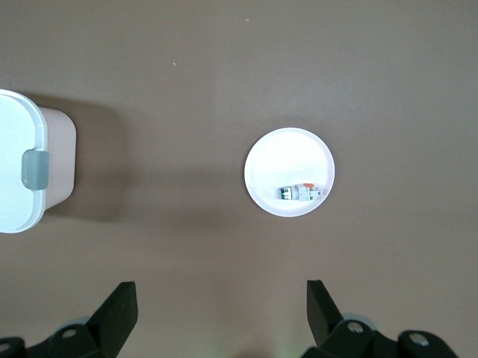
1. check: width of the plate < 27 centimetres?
yes
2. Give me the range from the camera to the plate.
60.1 centimetres
